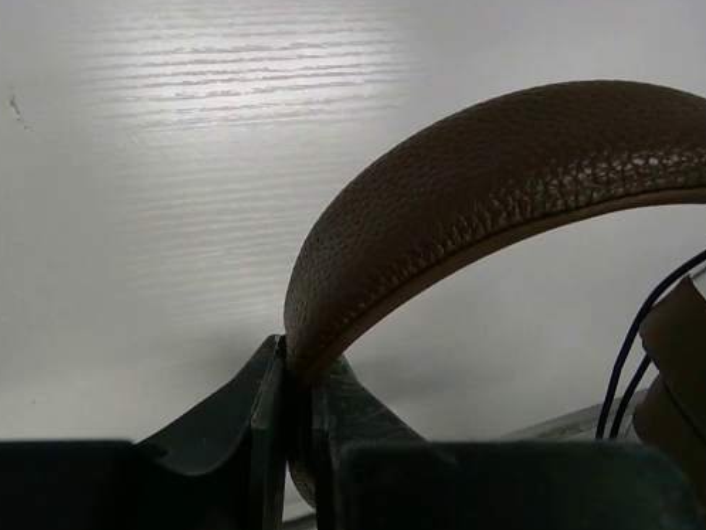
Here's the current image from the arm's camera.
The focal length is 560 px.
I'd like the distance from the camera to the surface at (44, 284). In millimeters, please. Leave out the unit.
211
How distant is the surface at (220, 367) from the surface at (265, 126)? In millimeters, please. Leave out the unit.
108
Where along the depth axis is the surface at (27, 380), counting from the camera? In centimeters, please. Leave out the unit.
20.8
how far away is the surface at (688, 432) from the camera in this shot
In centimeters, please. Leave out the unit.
16.9
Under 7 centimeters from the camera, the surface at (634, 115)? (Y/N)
N
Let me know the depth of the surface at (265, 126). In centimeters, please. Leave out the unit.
24.7
